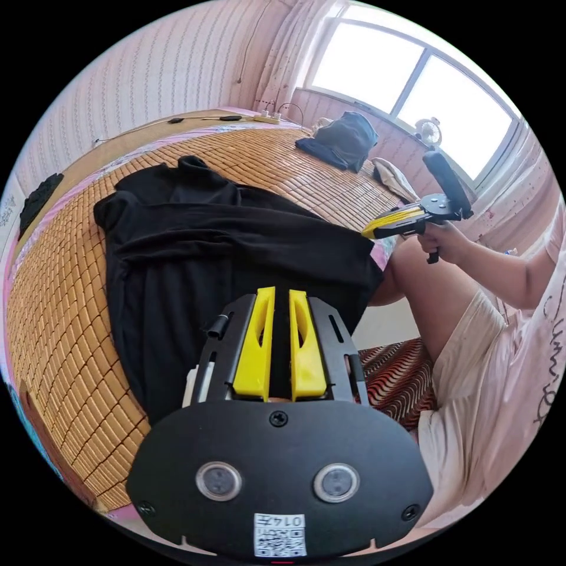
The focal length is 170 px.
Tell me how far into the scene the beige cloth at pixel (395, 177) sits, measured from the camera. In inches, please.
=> I'd say 24.4 inches.
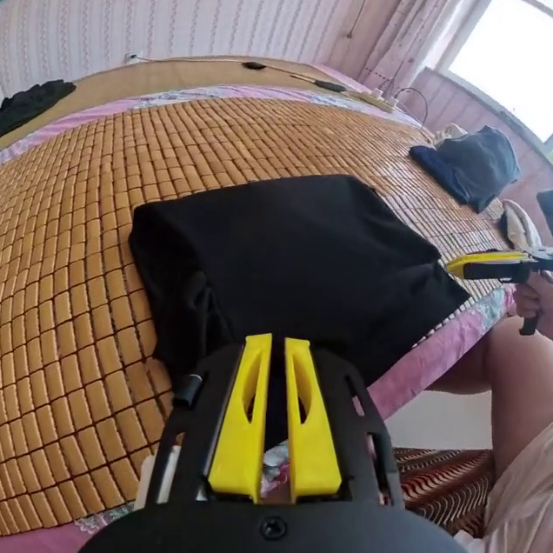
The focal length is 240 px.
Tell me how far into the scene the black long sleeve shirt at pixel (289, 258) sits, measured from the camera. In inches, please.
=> I'd say 13.4 inches.
